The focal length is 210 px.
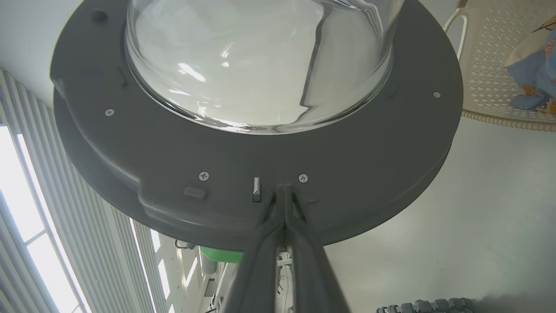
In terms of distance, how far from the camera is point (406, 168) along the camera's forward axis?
120mm

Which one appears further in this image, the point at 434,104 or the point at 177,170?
the point at 434,104

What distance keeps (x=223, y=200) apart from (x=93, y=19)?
0.525 ft

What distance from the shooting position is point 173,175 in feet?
0.358

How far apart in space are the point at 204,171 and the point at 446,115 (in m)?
0.152

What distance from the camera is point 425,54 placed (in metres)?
0.160

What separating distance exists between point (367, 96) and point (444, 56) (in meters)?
0.080

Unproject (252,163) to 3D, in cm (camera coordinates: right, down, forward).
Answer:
(-1.3, 0.4, 11.6)

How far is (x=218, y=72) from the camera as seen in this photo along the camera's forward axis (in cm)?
12.8

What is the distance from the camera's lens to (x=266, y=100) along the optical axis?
12.8 centimetres

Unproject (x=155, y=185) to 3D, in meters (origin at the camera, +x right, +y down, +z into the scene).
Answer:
(-0.060, 0.015, 0.107)

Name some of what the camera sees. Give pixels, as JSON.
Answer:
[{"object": "basket", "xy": [491, 64]}]

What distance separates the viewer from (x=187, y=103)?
0.129m

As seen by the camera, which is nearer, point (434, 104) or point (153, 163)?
point (153, 163)

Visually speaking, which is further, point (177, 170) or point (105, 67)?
point (105, 67)

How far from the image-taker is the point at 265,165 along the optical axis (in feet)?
0.381

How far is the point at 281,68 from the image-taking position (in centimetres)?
12.8

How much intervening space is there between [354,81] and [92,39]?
0.575 ft
